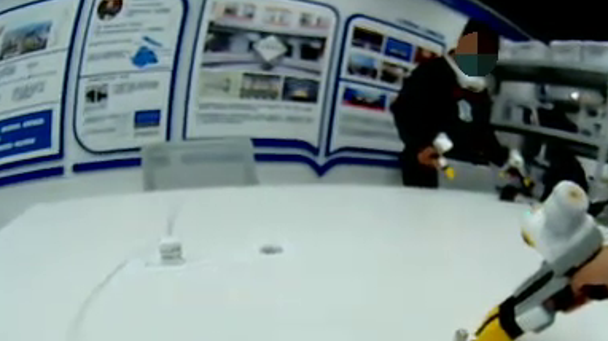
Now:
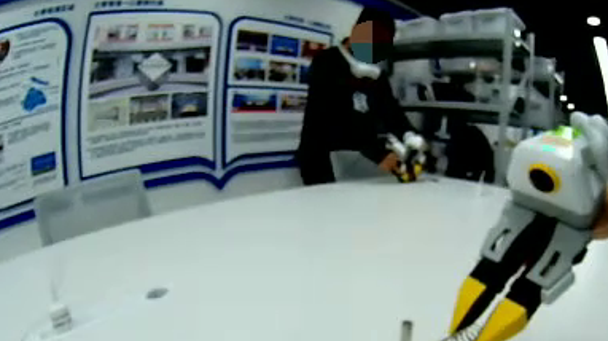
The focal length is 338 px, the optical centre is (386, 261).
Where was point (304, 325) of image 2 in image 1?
[415, 304]
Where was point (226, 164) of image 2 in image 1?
[330, 153]
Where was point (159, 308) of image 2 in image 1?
[273, 264]
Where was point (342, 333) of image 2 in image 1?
[449, 317]
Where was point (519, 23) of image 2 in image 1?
out of view
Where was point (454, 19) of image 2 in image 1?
[563, 47]
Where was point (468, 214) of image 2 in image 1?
hidden
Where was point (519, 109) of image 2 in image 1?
out of view
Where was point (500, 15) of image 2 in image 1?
out of view
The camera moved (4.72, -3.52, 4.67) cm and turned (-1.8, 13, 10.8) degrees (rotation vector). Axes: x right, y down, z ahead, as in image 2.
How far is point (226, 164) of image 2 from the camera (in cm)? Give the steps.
Match in image 1: (330, 153)
Lens distortion: too large to triangulate
Depth by eye ≈ 212.7 cm
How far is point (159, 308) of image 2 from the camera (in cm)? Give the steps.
Match in image 1: (273, 264)
Lens distortion: too large to triangulate
Depth by eye ≈ 40.6 cm
